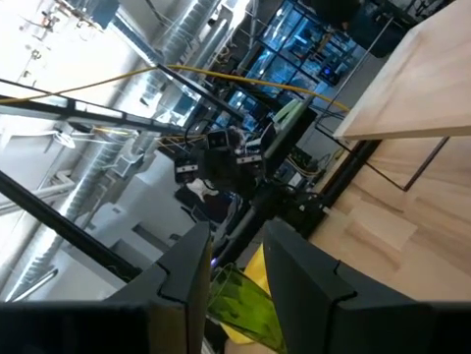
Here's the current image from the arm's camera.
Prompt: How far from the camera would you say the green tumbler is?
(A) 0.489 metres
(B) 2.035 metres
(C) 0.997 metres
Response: A

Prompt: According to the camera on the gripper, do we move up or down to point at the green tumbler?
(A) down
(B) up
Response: A

